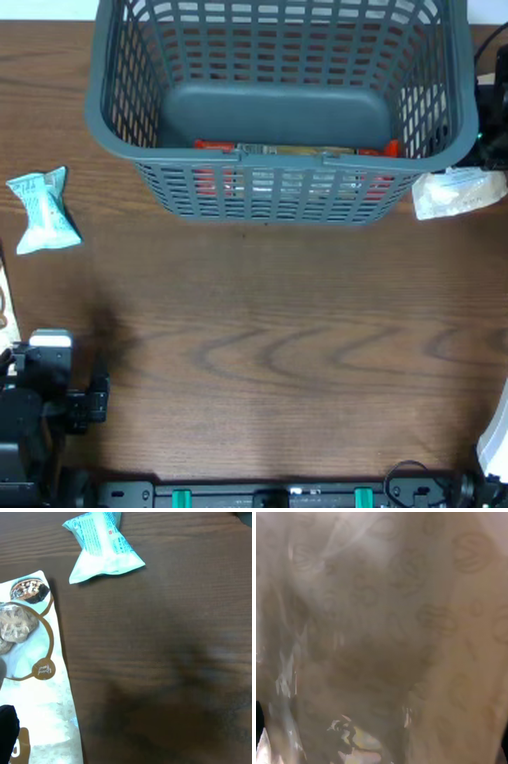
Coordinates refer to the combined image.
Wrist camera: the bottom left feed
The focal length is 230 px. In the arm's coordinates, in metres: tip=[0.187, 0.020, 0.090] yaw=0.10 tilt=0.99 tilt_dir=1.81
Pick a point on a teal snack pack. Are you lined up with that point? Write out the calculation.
Teal snack pack: at (103, 543)
Spot straight below the gripper: (149, 742)
Error right in the picture ≈ -0.039 m
Error up in the picture ≈ 0.203 m
Picture right, in the arm's axes = (cos(yaw), sin(yaw)) = (cos(0.10), sin(0.10)) = (0.995, 0.100)
Picture up, in the arm's axes = (-sin(yaw), cos(yaw)) = (-0.100, 0.995)
Move = error right · picture right + error up · picture up = -0.039 · (0.995, 0.100) + 0.203 · (-0.100, 0.995) = (-0.059, 0.198) m
Target = tip + move = (0.187, 0.020) + (-0.059, 0.198) = (0.128, 0.218) m
Length of the move = √((-0.059)² + 0.198²) = 0.207 m
Lined up (within 0.02 m)? 0.207 ≥ 0.02, so no
